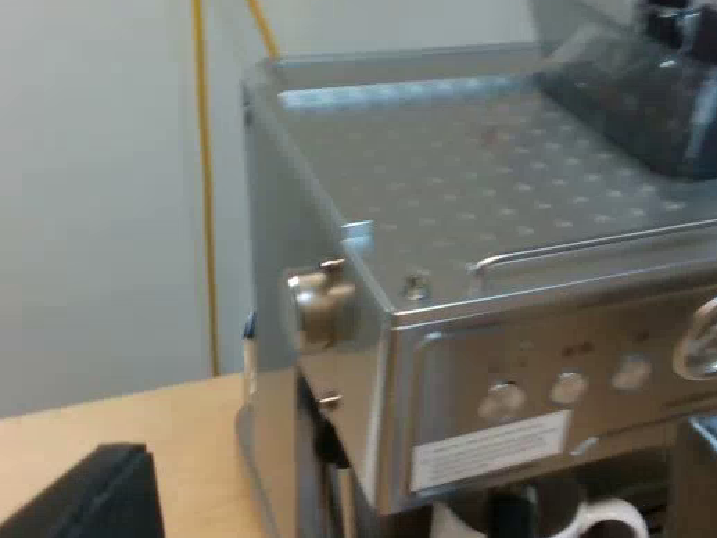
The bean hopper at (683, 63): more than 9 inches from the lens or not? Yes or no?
Yes.

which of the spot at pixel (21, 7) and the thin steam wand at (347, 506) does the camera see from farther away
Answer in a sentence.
The spot at pixel (21, 7) is deeper.

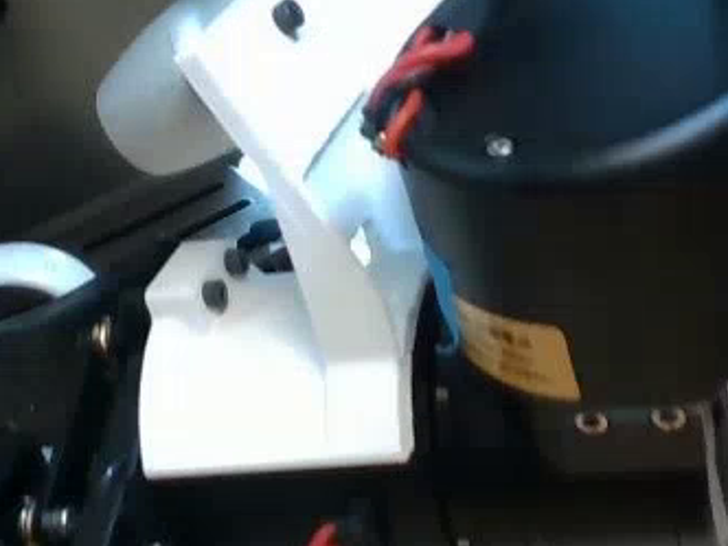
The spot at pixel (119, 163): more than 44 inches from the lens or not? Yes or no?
No.

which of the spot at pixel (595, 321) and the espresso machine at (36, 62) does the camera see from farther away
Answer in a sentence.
The espresso machine at (36, 62) is deeper.

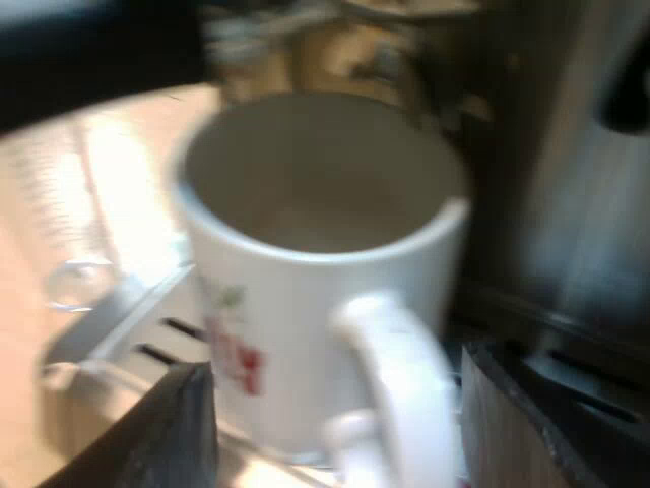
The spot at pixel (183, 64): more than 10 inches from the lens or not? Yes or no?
No.

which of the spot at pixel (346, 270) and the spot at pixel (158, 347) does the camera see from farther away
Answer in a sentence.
The spot at pixel (158, 347) is deeper.

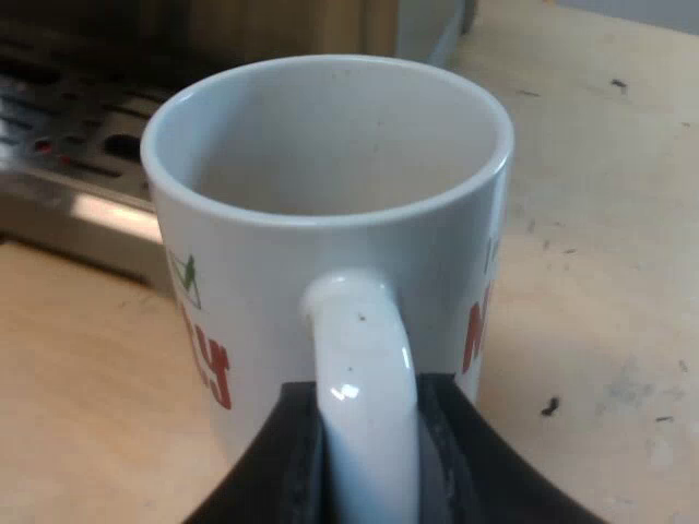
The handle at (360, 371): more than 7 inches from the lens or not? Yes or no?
No.

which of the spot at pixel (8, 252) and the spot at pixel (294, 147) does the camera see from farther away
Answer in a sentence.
The spot at pixel (8, 252) is deeper.

